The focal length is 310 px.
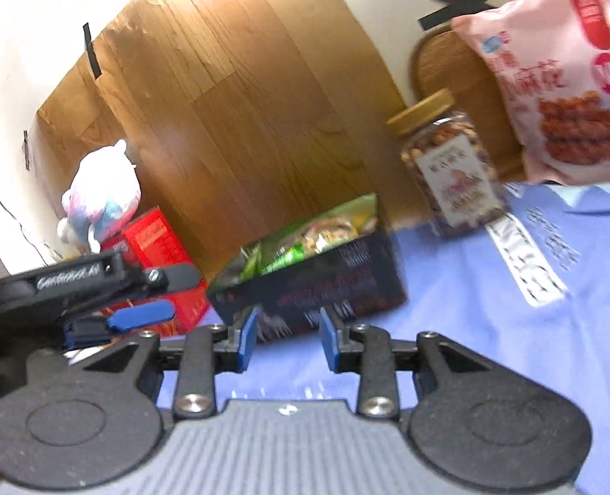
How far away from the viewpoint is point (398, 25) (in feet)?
1.026

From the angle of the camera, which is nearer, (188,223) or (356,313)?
(356,313)

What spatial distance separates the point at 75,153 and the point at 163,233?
0.281 meters

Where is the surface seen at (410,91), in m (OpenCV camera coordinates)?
(0.140, -0.201, 0.353)

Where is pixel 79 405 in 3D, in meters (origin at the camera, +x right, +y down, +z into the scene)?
(-0.045, 0.033, 0.044)

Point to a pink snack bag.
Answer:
(563,79)

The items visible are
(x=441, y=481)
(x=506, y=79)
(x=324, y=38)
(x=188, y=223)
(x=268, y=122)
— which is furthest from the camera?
(x=188, y=223)

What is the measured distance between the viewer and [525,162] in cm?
32.4

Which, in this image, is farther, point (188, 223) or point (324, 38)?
point (188, 223)

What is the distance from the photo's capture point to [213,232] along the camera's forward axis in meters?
0.508

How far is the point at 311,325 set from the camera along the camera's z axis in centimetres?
31.0

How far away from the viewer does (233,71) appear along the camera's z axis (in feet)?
1.203

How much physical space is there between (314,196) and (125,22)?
431mm

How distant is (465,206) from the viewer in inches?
12.03

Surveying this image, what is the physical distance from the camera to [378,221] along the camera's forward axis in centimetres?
26.7

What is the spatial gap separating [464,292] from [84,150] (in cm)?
64.8

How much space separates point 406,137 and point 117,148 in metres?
0.428

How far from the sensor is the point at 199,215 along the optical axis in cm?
49.8
